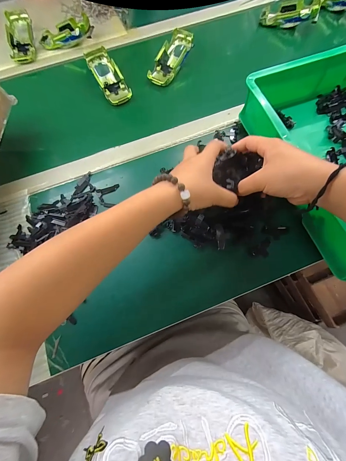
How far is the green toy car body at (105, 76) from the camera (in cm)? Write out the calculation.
Edge pixels: (93, 50), (124, 103)
Physical size ≈ 13.5 cm
Apparent size = √((124 − 93)² + (103 − 50)²) = 61 px
Focal length ≈ 220 px
Depth = focal length × physical size ÷ apparent size = 220 × 13.5 ÷ 61 = 48.7 cm
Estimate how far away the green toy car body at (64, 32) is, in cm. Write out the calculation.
Edge pixels: (41, 45), (89, 20)
Physical size ≈ 12.6 cm
Apparent size = √((89 − 41)² + (45 − 20)²) = 54 px
Depth = focal length × physical size ÷ apparent size = 220 × 12.6 ÷ 54 = 51.3 cm
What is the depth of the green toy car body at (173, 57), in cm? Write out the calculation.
Edge pixels: (186, 30), (155, 85)
Physical size ≈ 14.0 cm
Apparent size = √((186 − 155)² + (85 − 30)²) = 63 px
Depth = focal length × physical size ÷ apparent size = 220 × 14.0 ÷ 63 = 48.9 cm
